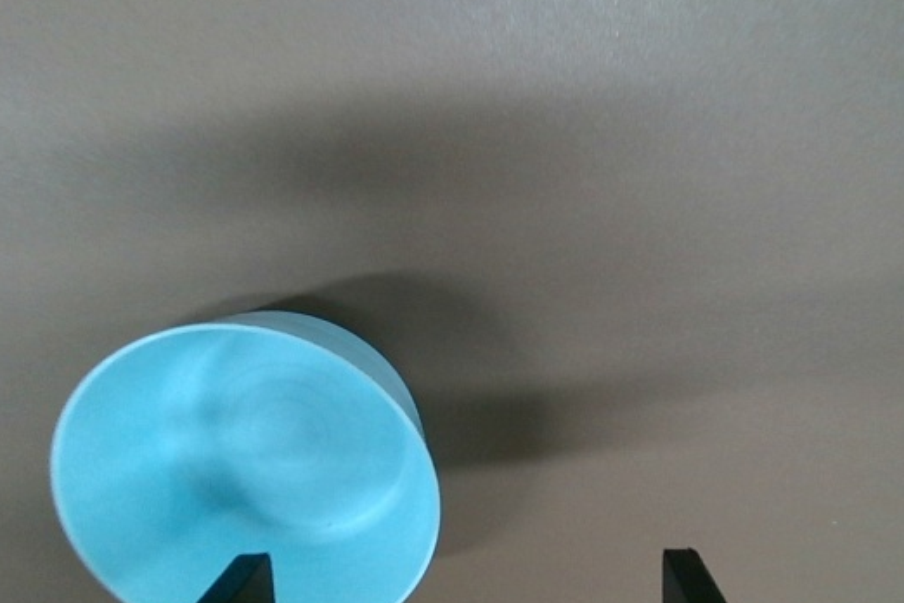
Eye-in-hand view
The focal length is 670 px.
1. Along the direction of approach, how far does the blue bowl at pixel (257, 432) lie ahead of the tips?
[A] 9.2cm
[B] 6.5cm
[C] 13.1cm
[A]
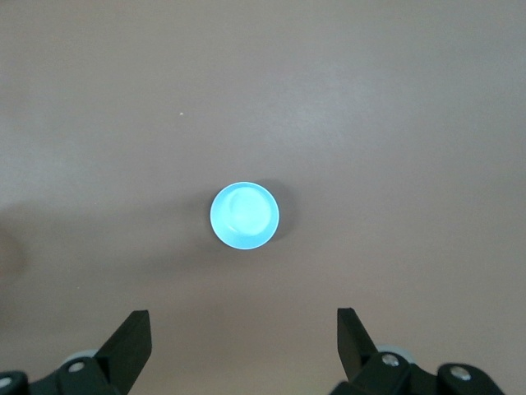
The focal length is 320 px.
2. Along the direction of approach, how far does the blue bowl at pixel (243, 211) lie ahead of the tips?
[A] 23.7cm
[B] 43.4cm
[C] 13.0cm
[B]
